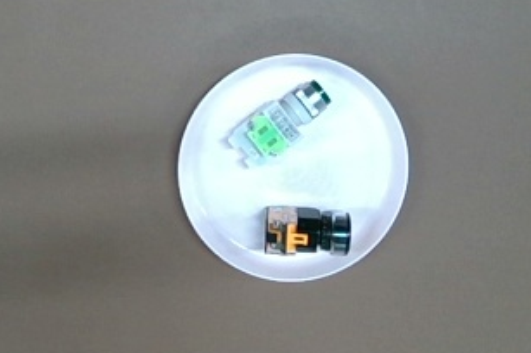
Before I do anything, I need to know how wide the plate at pixel (x=346, y=165) is. I need it in mm. Roughly is fine. -> 183 mm
